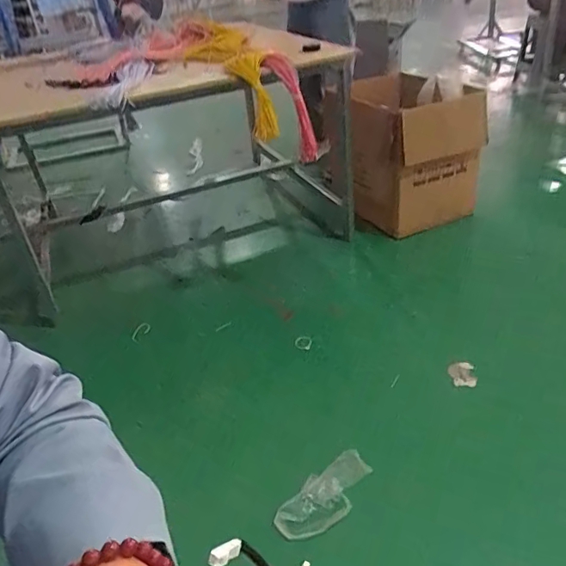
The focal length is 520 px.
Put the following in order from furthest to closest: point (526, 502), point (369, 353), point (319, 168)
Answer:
point (319, 168), point (369, 353), point (526, 502)

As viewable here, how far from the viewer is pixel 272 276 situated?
200.8 cm

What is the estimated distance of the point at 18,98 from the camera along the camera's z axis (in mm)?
1707

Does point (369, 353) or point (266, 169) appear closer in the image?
point (369, 353)

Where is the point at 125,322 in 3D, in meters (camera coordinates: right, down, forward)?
(-0.655, 0.166, 2.158)

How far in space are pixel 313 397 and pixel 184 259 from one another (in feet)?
2.62

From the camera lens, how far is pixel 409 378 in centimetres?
173.3

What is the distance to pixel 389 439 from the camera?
1.78 metres

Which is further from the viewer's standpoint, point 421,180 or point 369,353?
point 421,180

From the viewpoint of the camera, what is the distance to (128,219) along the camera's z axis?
97.55 inches

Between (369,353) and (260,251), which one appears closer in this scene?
(369,353)

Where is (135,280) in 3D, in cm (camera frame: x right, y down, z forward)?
(-62.2, -0.9, 219.3)

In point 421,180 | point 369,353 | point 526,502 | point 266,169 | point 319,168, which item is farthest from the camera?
point 266,169

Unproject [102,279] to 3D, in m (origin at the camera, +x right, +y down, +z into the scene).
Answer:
(-0.784, -0.017, 2.261)

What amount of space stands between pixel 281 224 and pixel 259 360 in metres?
0.62

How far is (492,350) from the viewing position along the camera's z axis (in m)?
1.63

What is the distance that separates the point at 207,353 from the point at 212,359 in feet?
0.10

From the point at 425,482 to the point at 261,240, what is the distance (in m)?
1.09

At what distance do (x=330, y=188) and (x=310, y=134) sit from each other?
78.9 cm

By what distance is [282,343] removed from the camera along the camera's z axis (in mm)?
1895

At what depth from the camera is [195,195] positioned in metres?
2.58

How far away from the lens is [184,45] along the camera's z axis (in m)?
2.17

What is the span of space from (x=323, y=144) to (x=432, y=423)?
1.27m
